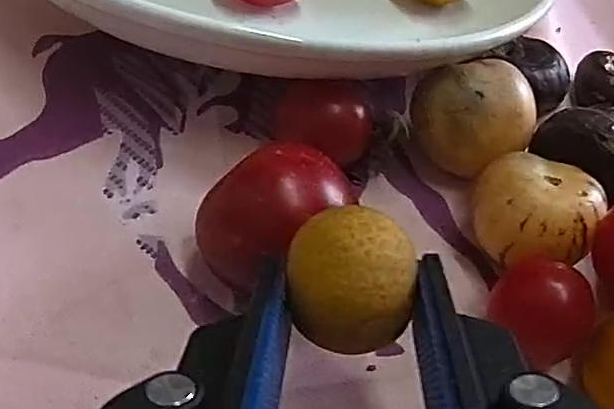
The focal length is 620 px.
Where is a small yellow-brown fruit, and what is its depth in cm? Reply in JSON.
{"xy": [351, 278], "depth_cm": 10.8}
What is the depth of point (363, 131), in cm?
18.4
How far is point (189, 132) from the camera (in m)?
0.188
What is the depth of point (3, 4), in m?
0.207
